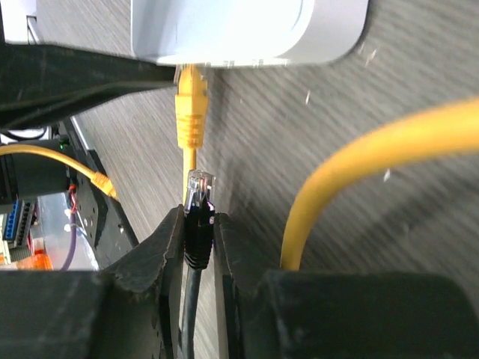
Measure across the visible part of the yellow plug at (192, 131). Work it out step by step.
Actual size ≈ 1.1 cm
Edge pixels: (177, 131), (203, 131)
Apparent size = 203 − 177 = 26 px
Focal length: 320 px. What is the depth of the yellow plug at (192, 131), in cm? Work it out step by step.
Distance from the camera = focal length × actual size ÷ apparent size = 320 × 1.1 ÷ 26 = 13.5 cm
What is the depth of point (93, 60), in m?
0.111
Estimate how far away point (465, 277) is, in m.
0.076
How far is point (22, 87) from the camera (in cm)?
9.4
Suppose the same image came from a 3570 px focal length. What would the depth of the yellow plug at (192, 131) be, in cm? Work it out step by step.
Distance from the camera = focal length × actual size ÷ apparent size = 3570 × 1.1 ÷ 26 = 151.0 cm
